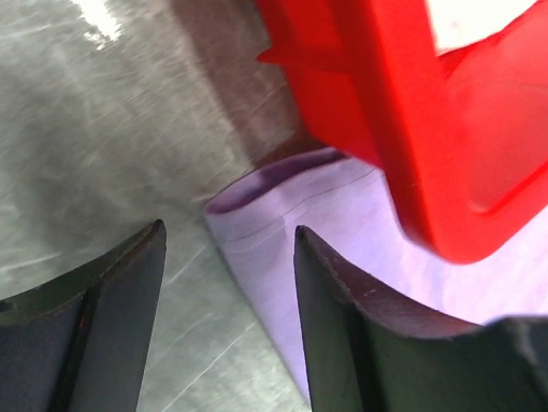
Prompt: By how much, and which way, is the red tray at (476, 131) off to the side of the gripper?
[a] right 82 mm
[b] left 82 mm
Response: a

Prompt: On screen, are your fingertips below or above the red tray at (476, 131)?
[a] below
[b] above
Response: a

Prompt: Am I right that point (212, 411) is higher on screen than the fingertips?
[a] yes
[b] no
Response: b

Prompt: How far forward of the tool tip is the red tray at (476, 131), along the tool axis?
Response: 20 mm

